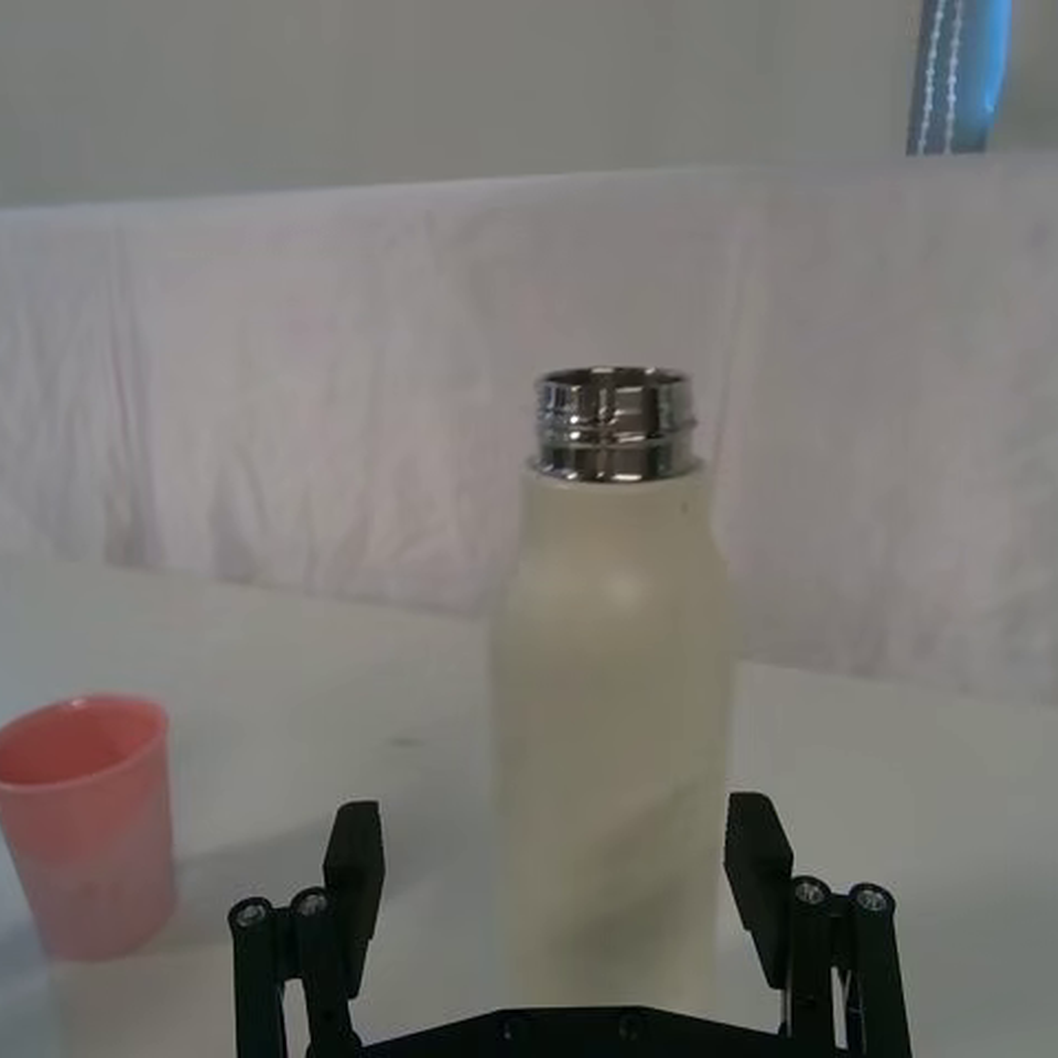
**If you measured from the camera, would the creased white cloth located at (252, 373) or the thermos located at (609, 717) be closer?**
thermos

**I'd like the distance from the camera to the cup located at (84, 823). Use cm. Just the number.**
30.8

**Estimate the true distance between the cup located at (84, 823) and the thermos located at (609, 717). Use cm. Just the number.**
21.2

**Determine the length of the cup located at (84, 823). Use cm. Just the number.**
10.1

